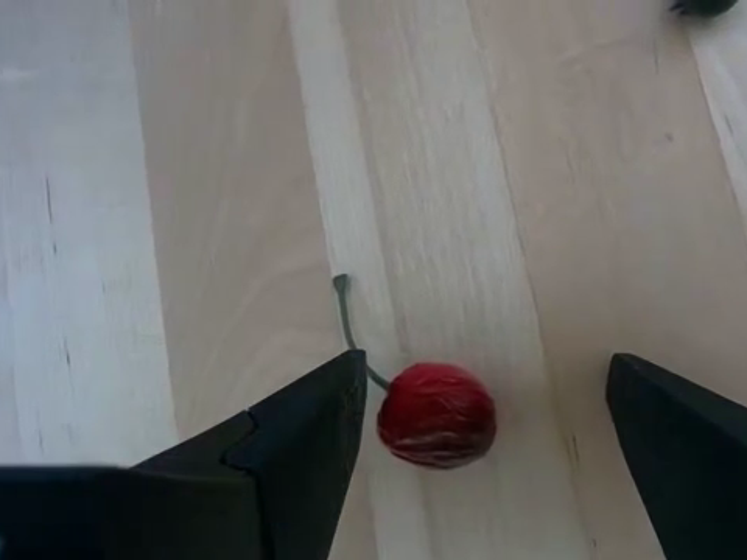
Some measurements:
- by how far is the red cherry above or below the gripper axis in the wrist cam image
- 0.1 inches down.
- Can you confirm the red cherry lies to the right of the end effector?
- No.
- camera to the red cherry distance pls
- 3.9 inches.
